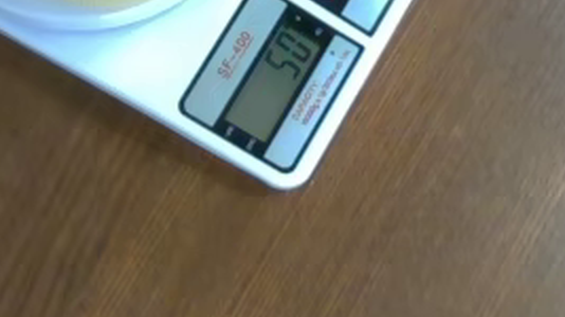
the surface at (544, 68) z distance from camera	32.6 centimetres.
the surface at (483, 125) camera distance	31.9 centimetres.
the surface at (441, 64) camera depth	32.7 centimetres.
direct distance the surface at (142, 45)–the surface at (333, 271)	12.7 centimetres.
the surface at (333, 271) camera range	30.5 centimetres.
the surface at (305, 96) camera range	30.8 centimetres.
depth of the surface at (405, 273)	30.4 centimetres.
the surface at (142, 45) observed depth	30.8 centimetres.
